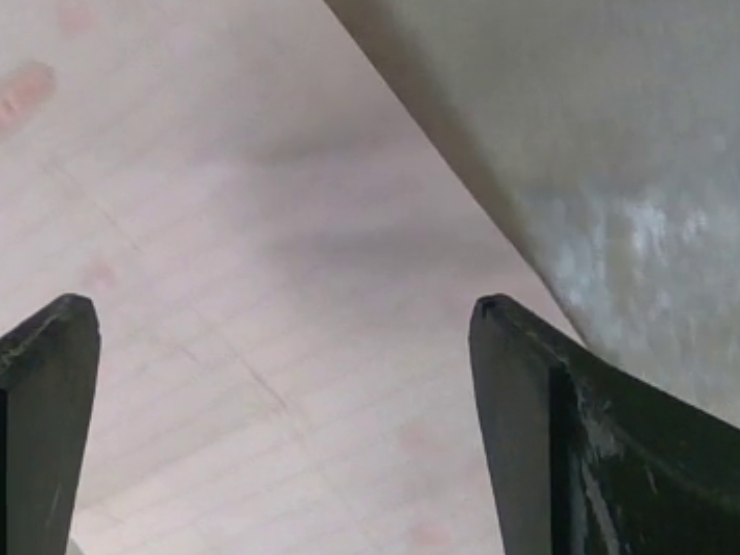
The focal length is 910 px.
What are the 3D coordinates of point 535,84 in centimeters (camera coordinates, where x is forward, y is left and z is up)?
(16.2, -2.9, 3.5)

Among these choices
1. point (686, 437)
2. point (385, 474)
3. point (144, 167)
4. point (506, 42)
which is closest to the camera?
point (686, 437)

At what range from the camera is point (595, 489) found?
0.305 feet

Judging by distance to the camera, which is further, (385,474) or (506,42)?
(385,474)

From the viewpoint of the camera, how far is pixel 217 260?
0.188 metres

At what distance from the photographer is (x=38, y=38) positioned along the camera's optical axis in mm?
170

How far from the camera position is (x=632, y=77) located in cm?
16.0

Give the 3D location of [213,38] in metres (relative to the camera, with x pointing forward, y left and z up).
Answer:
(0.165, 0.030, 0.045)

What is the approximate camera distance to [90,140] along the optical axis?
179 millimetres

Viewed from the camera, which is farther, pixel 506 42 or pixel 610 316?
pixel 610 316

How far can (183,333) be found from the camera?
0.649 feet

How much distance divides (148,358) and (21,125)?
0.193 ft

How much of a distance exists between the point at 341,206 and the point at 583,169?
46 mm

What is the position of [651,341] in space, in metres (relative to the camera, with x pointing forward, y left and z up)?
(0.184, -0.055, -0.012)

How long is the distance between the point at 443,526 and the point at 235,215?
8.8cm

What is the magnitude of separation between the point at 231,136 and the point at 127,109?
22 millimetres

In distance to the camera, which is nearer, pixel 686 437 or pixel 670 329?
pixel 686 437

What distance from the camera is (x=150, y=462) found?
0.712 feet

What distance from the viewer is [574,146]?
0.547ft

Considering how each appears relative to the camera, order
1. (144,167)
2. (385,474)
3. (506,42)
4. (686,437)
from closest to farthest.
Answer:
(686,437), (506,42), (144,167), (385,474)

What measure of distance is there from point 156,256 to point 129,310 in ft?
0.053

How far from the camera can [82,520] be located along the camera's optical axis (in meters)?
0.230

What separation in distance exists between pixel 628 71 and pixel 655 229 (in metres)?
0.031
